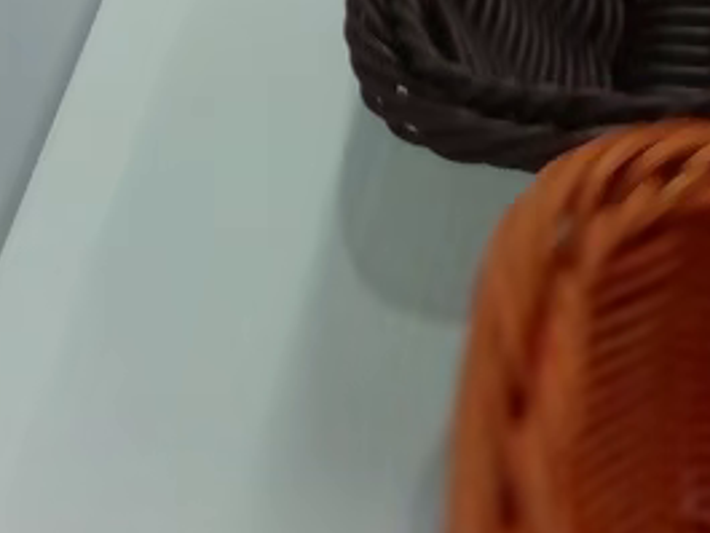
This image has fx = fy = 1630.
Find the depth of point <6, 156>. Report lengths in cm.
50.3 centimetres
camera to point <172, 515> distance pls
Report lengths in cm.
43.6 centimetres
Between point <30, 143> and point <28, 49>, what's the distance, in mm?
30 millimetres
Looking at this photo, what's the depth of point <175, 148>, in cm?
50.1 centimetres
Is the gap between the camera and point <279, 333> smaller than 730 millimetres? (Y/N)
Y
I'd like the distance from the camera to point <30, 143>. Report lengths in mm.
516 millimetres
